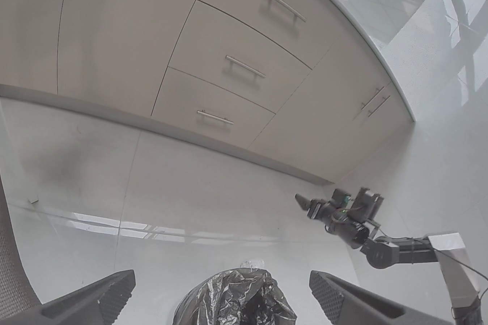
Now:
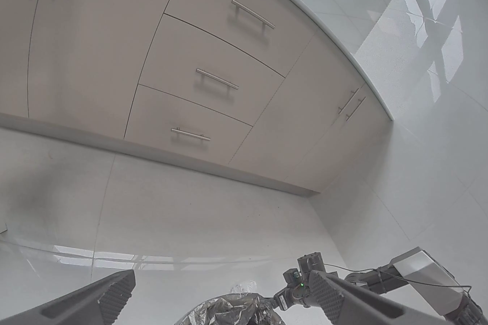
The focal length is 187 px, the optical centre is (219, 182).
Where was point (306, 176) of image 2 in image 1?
[322, 166]
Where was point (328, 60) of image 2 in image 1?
[356, 56]
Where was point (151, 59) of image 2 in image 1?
[182, 43]
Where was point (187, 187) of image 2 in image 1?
[208, 167]
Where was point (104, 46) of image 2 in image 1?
[136, 29]
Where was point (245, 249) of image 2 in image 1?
[257, 230]
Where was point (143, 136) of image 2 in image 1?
[170, 115]
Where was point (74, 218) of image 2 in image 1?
[103, 191]
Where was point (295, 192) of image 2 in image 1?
[309, 180]
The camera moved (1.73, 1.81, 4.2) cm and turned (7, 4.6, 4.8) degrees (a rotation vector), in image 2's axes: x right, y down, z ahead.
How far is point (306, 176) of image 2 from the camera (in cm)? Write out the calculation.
Match in image 1: (322, 166)
Lens distortion: too large to triangulate
Estimated depth ≈ 105.1 cm
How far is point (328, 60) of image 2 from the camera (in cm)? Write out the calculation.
Match in image 1: (356, 56)
Lens distortion: too large to triangulate
Estimated depth ≈ 56.4 cm
